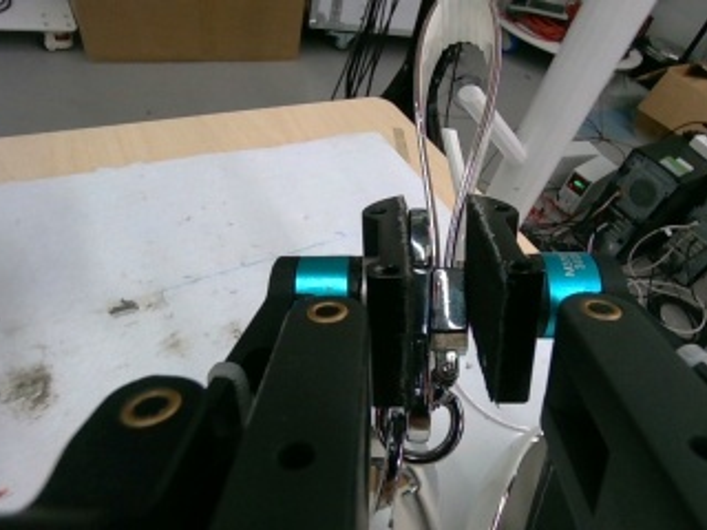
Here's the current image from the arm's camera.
The camera is separated from the spot at pixel 76,372 by 285 mm.
The spot at pixel 301,177 sits 439 mm from the camera.
Between the spot at pixel 182,332 and the spot at pixel 582,425, the one that comes first in depth is the spot at pixel 582,425.
From where the picture was taken, the spot at pixel 208,36 is about 1717 mm away.
Along the camera's viewing axis, the spot at pixel 60,49 is 1649 mm out.
The estimated depth of the spot at pixel 504,462 from the camera is 208 mm.
Measured in 3D, the distance from the spot at pixel 76,372 to the spot at pixel 60,49 is 1754 mm.
A string stretched from the spot at pixel 208,36 to the spot at pixel 182,332 would measure 1683 mm.
